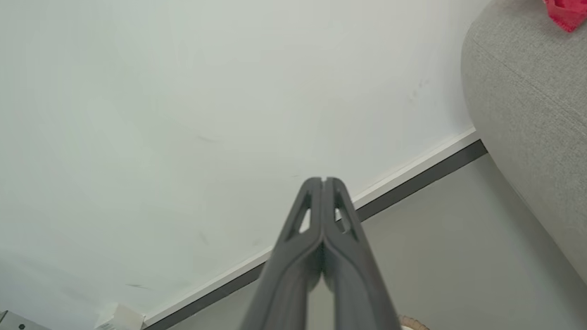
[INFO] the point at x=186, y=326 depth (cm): 98.5
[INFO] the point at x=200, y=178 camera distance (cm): 72.2
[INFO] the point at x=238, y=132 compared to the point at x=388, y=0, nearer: point at x=388, y=0
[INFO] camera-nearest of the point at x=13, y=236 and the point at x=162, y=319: point at x=13, y=236
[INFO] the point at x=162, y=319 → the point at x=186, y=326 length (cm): 7.7
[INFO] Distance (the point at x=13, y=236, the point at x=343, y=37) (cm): 85.9
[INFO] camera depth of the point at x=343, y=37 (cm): 54.8
